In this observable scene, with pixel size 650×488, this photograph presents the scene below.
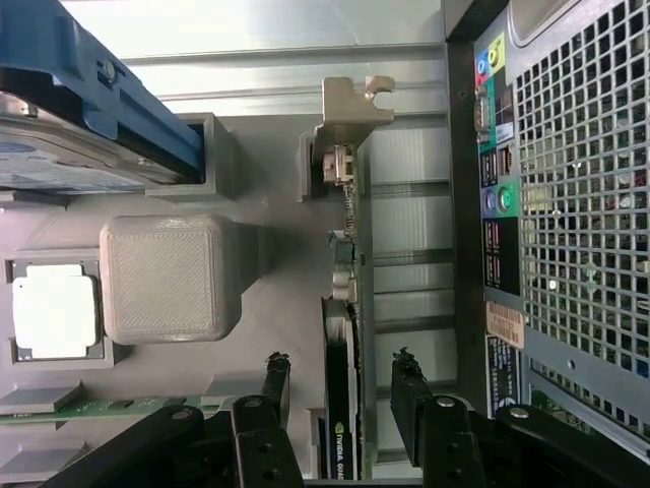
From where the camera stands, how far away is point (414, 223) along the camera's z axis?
235 mm

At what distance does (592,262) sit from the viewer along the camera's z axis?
13.5 cm

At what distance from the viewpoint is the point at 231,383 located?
0.22 meters

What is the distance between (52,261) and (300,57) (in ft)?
0.58

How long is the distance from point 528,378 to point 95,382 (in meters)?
0.24

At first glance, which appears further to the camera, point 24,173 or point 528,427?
point 24,173

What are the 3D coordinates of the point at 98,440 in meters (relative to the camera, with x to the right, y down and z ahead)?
(-0.130, 0.110, 0.227)

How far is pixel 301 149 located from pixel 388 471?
0.642 feet

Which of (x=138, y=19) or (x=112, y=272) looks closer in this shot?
(x=112, y=272)

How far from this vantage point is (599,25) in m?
0.13

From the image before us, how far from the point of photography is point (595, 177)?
0.13 meters

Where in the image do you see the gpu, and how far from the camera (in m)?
[344, 306], 0.162 m

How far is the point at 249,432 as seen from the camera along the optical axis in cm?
8.8

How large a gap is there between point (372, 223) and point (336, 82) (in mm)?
134

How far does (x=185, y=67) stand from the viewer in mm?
227

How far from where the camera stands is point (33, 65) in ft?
0.24

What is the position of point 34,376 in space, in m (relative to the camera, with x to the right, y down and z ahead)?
(-0.163, 0.072, 0.222)

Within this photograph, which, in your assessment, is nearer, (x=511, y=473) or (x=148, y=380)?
(x=511, y=473)
